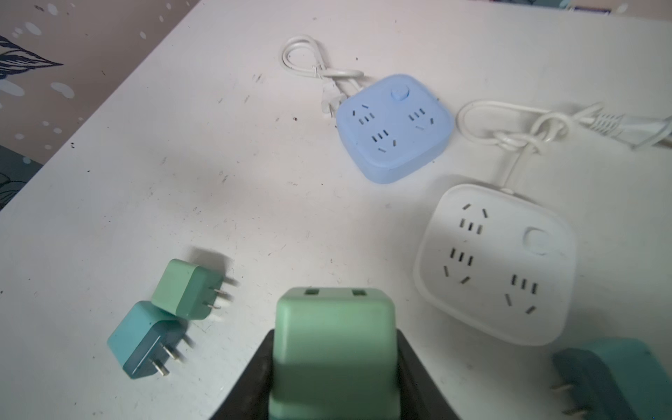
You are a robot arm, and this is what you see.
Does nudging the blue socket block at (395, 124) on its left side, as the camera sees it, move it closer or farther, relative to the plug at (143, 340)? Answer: farther
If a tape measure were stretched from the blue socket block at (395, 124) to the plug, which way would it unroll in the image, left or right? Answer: left
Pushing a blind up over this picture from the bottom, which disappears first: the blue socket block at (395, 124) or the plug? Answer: the plug
